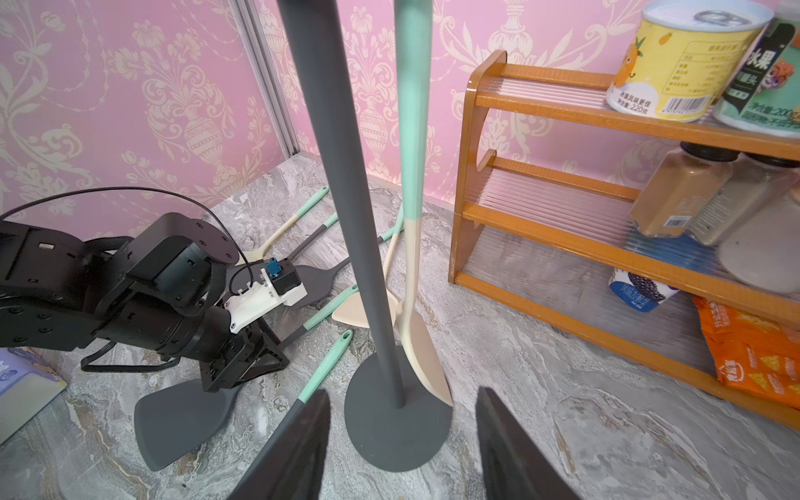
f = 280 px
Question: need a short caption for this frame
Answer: A black robot arm works among kitchen utensils on a marbled surface beside a small shelf.

Question: Robot, how far up or down in your own frame do you need to shift to line up with the spatula located at (x=408, y=217), in cm? Reply in plain English.
Answer: About 3.1 centimeters up.

Question: Could you work out how far sideways the hand has to go to line up with the spatula located at (x=408, y=217), in cm? Reply in plain English.
Answer: 0.3 centimeters right, approximately.

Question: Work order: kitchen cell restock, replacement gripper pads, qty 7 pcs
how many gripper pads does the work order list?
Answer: It lists 7 pcs.

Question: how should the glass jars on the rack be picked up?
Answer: Grip them gently but firmly around the body, since glass can slip or break.

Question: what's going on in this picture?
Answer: A robot arm with a gripper is reaching in among utensils scattered around an upright stand, with a rack of food containers on the right and pink patterned wallpaper behind.

